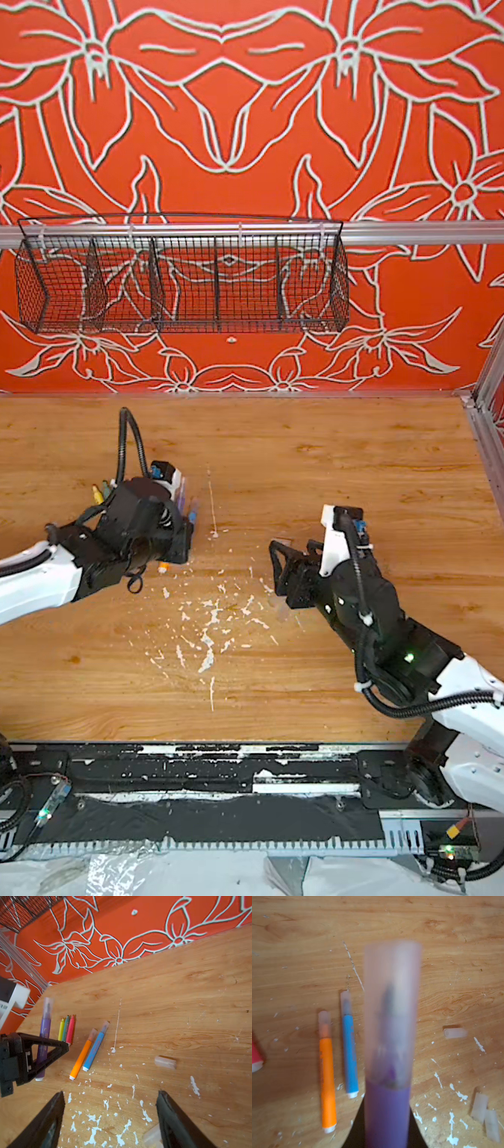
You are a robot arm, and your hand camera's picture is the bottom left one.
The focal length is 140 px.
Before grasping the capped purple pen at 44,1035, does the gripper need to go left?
Yes

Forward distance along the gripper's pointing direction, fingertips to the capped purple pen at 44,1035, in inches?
5.5 in

